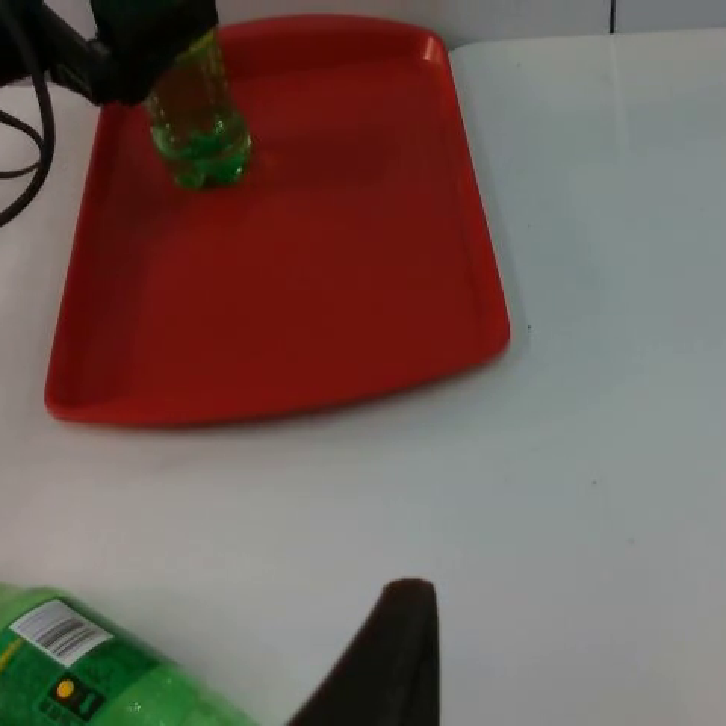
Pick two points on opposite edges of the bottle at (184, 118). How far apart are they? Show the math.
True size: about 5.5 cm
Edge pixels: (151, 129), (233, 103)
Size in the image = sqrt((233 - 151)^2 + (129 - 103)^2) = 86 px
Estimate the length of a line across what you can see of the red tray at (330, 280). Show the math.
True size: about 25.5 cm
Edge pixels: (73, 251), (476, 183)
Size in the image = sqrt((476 - 73)^2 + (251 - 183)^2) = 409 px
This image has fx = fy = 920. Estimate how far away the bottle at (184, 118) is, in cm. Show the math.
Depth = focal length * true size / size in the image = 920 * 5.5 / 86 = 58.8 cm
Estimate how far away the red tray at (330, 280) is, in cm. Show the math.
Depth = focal length * true size / size in the image = 920 * 25.5 / 409 = 57.4 cm
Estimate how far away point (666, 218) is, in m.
0.579
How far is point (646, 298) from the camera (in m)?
0.536
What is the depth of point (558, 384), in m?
0.498
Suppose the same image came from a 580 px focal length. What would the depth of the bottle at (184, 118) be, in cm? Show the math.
Depth = focal length * true size / size in the image = 580 * 5.5 / 86 = 37.1 cm
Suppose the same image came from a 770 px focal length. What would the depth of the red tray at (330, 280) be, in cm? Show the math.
Depth = focal length * true size / size in the image = 770 * 25.5 / 409 = 48.0 cm
